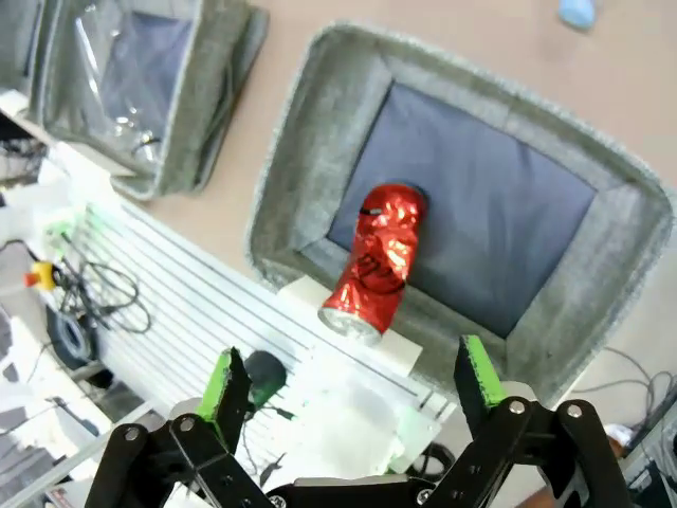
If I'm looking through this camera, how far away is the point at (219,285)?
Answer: It's roughly 635 millimeters from the lens.
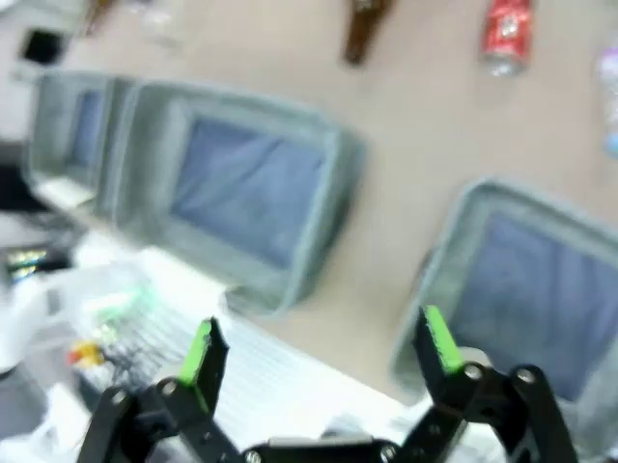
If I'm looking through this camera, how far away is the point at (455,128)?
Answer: It's roughly 361 millimeters from the lens.
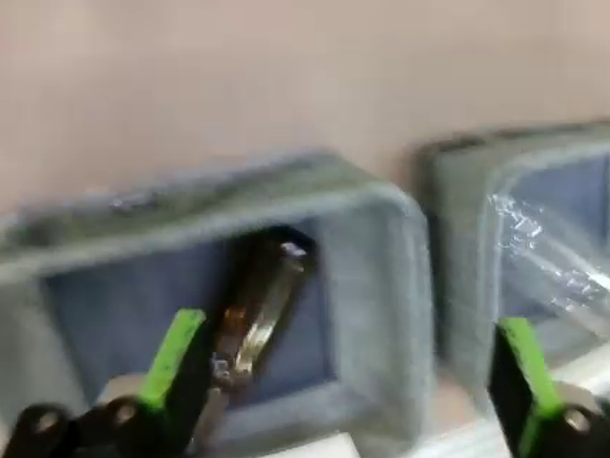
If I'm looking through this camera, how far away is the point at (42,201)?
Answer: It's roughly 343 millimeters from the lens.
